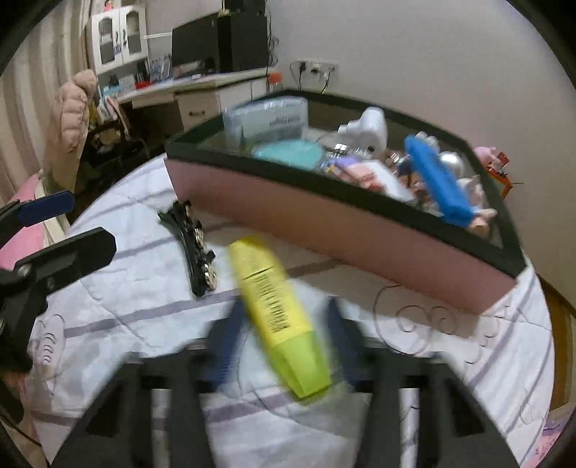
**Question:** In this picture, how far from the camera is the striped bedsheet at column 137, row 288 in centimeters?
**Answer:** About 12.8 cm

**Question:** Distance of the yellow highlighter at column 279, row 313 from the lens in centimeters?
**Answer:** About 10.8 cm

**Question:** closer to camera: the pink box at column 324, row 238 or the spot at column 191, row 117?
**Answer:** The pink box at column 324, row 238

